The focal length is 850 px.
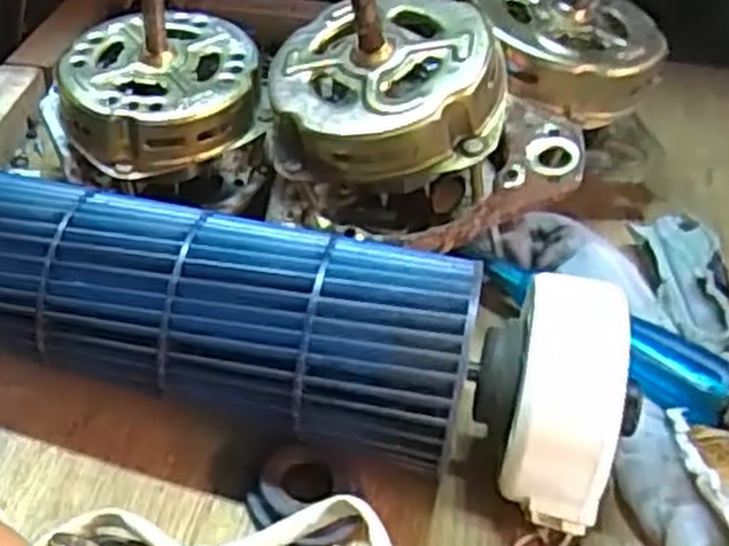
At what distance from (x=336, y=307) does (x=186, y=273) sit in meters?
0.06

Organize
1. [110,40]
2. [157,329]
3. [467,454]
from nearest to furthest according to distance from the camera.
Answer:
[157,329], [467,454], [110,40]

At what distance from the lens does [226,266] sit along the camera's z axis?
1.155ft

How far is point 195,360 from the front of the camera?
1.144 feet

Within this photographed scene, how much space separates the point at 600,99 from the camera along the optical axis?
0.51m

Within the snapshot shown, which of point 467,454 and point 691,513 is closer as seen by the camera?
point 691,513

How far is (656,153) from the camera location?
0.56 m

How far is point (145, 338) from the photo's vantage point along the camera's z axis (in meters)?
0.35

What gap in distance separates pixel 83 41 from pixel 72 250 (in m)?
0.17

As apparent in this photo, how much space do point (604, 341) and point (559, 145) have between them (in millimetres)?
161

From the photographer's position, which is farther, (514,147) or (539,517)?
(514,147)

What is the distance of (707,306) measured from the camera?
0.48m

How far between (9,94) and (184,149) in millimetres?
193

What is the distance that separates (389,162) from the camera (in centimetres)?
41.8

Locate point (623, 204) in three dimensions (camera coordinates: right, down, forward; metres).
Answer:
(0.146, -0.043, 0.559)

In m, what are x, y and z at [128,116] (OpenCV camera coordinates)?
(-0.121, -0.080, 0.422)

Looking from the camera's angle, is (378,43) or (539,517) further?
(378,43)

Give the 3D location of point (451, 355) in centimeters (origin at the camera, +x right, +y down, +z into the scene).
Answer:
(2.9, 2.9, 33.5)

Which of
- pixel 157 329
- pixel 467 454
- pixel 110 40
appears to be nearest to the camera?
pixel 157 329

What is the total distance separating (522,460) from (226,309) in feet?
0.40

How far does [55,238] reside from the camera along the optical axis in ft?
1.16

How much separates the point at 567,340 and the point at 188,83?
224mm

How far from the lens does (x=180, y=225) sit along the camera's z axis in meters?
0.36
